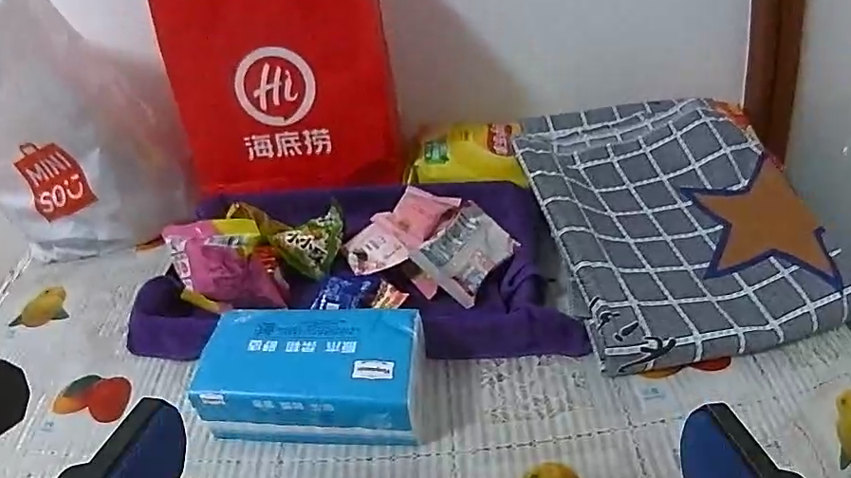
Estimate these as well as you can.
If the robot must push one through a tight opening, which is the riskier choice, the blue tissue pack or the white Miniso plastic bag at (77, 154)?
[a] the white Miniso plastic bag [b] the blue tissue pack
[a]
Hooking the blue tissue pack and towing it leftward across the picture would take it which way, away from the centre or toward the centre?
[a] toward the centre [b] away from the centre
[b]
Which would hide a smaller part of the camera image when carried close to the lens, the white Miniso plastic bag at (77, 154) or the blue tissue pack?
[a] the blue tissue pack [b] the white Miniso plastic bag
[a]
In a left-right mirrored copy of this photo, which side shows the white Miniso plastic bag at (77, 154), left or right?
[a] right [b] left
[a]
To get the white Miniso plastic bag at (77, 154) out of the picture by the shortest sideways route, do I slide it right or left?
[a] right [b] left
[b]
